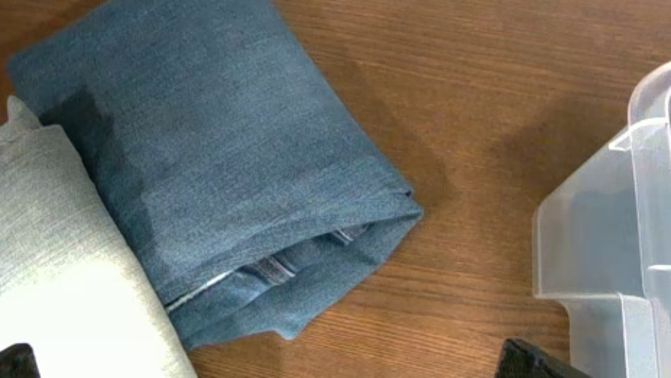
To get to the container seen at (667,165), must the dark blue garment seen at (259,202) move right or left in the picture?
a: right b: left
a

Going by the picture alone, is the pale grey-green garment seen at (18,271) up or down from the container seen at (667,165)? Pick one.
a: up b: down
b

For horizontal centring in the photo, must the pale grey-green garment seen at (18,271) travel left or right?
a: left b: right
b

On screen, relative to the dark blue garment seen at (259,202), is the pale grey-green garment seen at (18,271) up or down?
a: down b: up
a

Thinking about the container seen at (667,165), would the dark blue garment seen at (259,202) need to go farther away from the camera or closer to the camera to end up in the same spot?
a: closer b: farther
a

